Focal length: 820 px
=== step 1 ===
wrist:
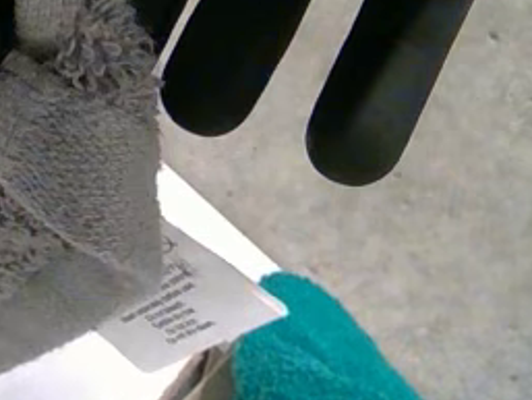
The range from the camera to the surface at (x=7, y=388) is 13.5 inches.
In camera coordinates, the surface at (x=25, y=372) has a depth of 14.1 inches.
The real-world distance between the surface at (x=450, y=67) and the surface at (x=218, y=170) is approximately 7.8 inches.
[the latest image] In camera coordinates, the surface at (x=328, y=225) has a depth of 27.3 inches.
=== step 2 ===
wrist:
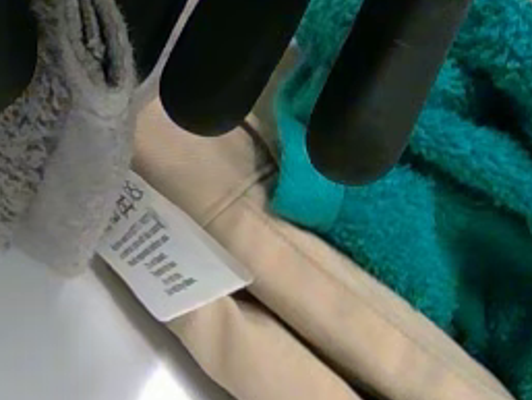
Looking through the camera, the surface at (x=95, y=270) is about 9.2 inches away.
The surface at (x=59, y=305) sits 8.6 inches from the camera.
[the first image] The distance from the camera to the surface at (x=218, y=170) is 27.2 inches.
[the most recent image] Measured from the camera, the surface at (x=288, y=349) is 8.7 inches away.
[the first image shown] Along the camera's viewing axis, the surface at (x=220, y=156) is 27.1 inches out.
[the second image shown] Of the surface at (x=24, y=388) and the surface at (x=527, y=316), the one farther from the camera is the surface at (x=527, y=316).
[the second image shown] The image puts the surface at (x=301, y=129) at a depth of 9.2 inches.
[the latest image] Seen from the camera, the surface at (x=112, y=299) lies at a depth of 9.2 inches.
